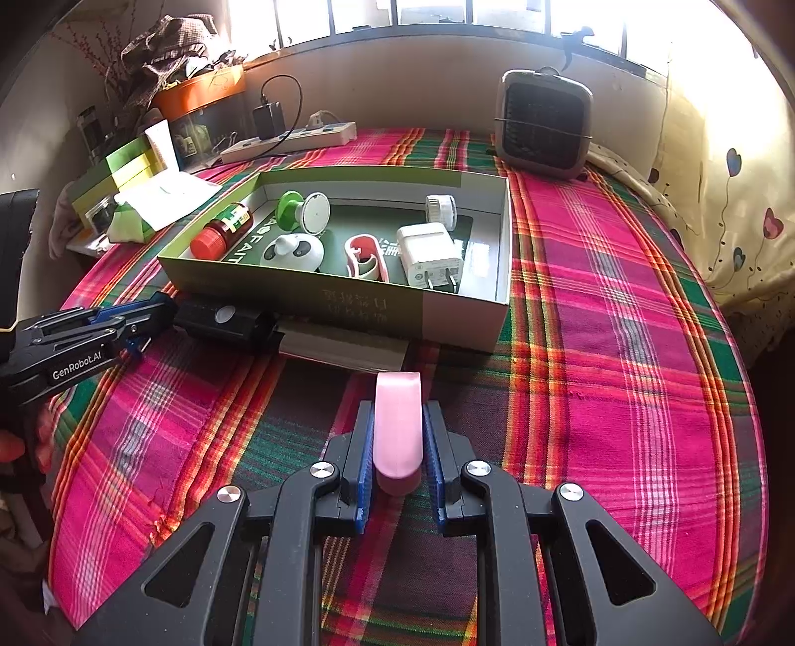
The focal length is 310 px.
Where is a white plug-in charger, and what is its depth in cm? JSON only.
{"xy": [432, 261], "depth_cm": 16.6}
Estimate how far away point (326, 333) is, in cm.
15.4
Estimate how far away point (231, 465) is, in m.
0.118
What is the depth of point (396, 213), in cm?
23.9
